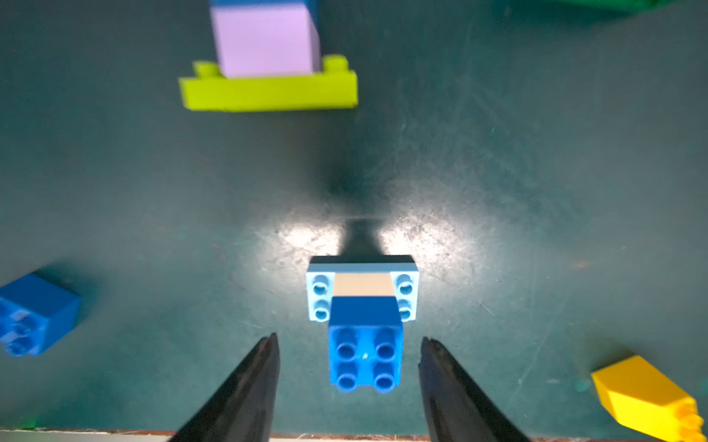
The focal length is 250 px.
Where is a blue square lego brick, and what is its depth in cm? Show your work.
Pixel: (365, 318)
Endpoints: (329, 344), (402, 344)
Size in pixels = 402 − 329 = 73 px
Real size ≈ 3.0 cm
Distance = focal length × real size / size in pixels = 250 × 3.0 / 73 = 10.3 cm
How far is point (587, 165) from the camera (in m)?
0.124
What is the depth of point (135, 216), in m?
0.136
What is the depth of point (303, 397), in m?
0.178
